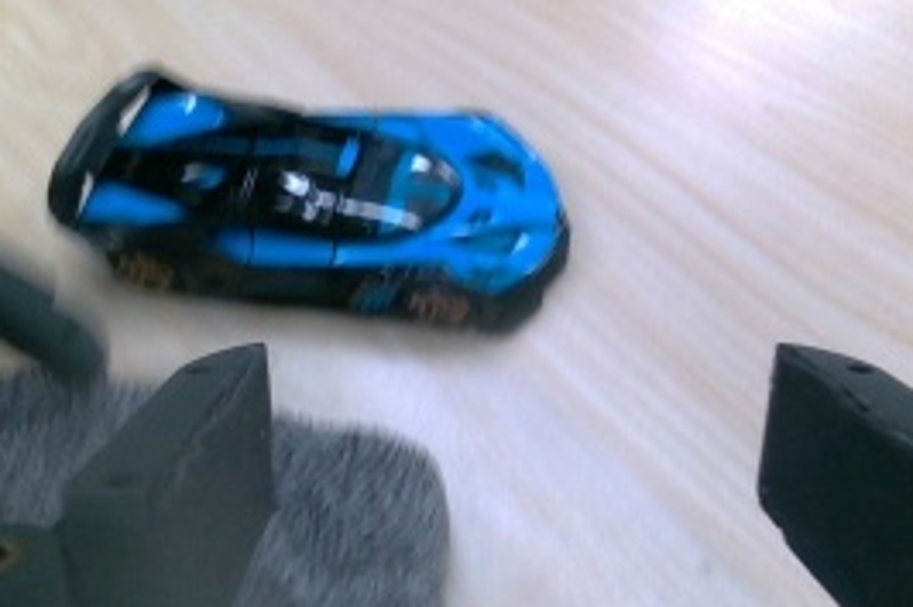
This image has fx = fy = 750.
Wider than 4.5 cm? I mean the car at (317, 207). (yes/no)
yes

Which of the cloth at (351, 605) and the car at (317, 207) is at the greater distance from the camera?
car

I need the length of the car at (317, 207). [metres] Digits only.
0.152

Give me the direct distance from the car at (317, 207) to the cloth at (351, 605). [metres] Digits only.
0.110

